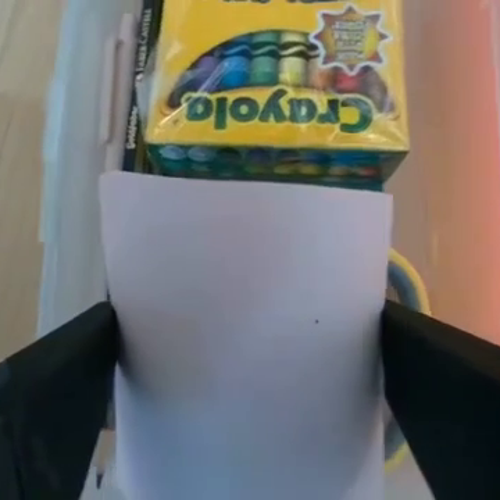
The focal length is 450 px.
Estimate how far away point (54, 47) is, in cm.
16.6
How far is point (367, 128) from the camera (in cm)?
11.9
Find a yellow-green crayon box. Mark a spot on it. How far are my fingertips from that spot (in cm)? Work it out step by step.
Where the fingertips would meet: at (248, 326), depth ≈ 10.9 cm
Yellow-green crayon box: at (279, 104), depth ≈ 12.1 cm
Forward = object depth − fingertip depth = 12.1 − 10.9 = 1.2 cm
Right of the fingertips ≈ 1.0 cm
Down from the fingertips ≈ -5.8 cm
Total distance = √(forward² + right² + down²) = √(1.2² + 1.0² + (-5.8)²) = 6.0 cm
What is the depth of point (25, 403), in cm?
6.1
